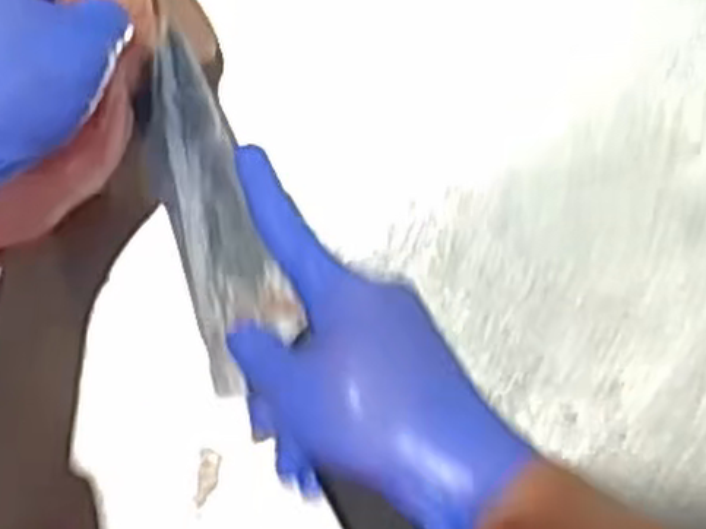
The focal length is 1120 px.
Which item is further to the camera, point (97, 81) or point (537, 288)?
point (537, 288)

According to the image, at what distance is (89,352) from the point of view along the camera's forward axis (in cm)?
54.9

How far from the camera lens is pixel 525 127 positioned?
557mm

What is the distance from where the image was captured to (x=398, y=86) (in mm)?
559

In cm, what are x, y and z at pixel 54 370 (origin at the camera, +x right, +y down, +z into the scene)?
(-14.5, 5.2, 54.5)

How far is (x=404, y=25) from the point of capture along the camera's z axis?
1.832 ft

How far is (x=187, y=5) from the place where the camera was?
1.769 feet

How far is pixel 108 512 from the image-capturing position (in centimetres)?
54.3

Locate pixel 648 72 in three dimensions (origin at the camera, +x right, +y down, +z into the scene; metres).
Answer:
(0.146, -0.095, 0.554)

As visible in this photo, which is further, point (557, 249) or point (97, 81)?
point (557, 249)

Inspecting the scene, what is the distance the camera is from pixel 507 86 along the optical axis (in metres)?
0.56

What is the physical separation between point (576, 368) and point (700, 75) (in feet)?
0.51

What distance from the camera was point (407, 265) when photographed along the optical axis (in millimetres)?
560

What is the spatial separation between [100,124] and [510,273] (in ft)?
0.69

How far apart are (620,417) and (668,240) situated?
8.9 cm

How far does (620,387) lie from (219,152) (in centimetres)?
22.6

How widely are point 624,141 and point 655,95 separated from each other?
27 millimetres

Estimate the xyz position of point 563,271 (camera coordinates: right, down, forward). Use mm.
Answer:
(104, 3, 554)

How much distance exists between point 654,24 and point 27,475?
377mm

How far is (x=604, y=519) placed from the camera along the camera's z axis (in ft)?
1.28
